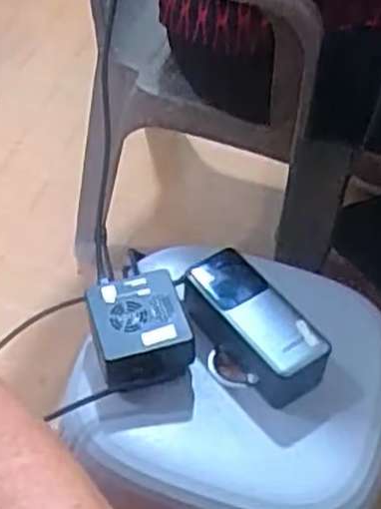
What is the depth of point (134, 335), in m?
0.62
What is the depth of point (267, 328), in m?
0.63
